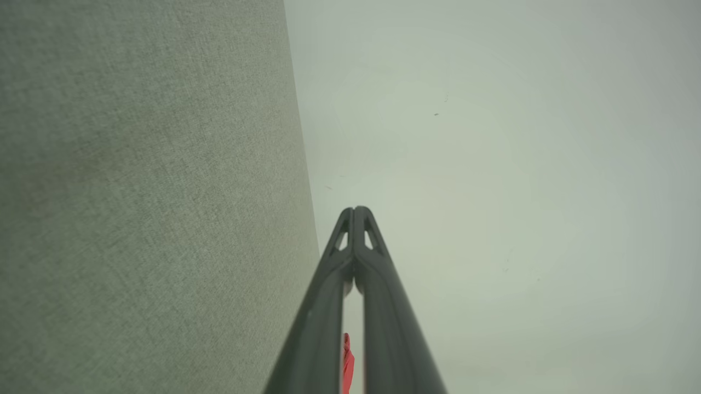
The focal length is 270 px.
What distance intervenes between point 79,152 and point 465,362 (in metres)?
1.096

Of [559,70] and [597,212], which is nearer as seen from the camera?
[559,70]

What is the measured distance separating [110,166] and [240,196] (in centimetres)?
10.5

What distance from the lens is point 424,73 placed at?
1.700ft

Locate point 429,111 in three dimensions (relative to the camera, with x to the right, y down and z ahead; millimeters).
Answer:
(164, -166, 555)

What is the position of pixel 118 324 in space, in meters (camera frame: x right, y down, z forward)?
(-0.115, 0.066, 0.127)

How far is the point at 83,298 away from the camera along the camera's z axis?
11.2 centimetres

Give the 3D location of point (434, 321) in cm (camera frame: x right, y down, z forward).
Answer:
(26.3, 40.9, 83.4)

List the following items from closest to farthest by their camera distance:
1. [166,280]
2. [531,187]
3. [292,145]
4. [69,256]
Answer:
[69,256] < [166,280] < [292,145] < [531,187]

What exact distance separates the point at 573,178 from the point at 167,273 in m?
0.753

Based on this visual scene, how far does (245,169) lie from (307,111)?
14.56 inches

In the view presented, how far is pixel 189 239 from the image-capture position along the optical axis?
6.62 inches

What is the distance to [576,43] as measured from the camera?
0.463 m

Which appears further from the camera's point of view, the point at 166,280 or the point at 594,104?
the point at 594,104

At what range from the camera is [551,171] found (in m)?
0.586

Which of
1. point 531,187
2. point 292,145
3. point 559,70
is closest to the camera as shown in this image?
point 292,145

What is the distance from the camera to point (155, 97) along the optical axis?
14.2cm

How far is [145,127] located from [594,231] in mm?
901

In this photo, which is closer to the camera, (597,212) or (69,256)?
(69,256)

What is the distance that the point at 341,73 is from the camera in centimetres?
52.7

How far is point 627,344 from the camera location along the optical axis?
85.4 centimetres

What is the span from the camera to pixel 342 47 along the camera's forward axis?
19.81 inches

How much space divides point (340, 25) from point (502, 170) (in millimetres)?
460
